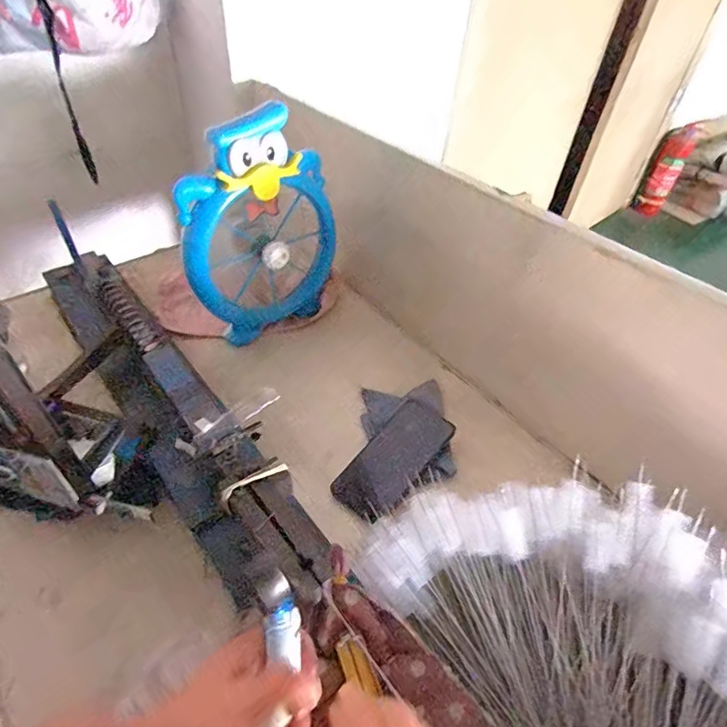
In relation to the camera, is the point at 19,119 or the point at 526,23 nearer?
the point at 19,119

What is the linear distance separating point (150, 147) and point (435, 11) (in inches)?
32.25

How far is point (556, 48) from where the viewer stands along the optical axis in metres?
1.74

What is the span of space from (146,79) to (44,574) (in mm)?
978

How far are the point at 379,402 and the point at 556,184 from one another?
201.8cm

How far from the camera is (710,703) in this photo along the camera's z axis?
35.7 centimetres

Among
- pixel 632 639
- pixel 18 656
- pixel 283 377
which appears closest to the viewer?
pixel 632 639

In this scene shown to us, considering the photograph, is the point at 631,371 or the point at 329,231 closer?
the point at 631,371

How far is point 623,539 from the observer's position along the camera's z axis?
37.9cm

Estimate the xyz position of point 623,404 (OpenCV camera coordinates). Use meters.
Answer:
(0.290, 0.046, 0.535)

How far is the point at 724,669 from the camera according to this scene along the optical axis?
0.35 meters

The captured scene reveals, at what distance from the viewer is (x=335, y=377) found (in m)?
0.70

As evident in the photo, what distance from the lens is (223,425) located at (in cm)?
42.2

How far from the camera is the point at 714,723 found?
358 mm

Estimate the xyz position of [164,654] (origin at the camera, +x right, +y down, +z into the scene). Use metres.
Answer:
(-0.183, 0.268, 0.442)

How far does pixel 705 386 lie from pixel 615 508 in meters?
0.16

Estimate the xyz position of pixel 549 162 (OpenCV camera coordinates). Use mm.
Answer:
(841, -906, 2167)

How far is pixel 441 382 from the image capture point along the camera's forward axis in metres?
0.69

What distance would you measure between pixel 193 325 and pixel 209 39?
0.69 metres

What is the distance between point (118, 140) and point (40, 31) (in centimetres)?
32.9

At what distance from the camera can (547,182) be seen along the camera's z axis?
224.5 centimetres

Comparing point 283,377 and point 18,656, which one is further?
point 283,377

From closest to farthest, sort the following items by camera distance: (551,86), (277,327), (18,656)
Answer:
(18,656)
(277,327)
(551,86)
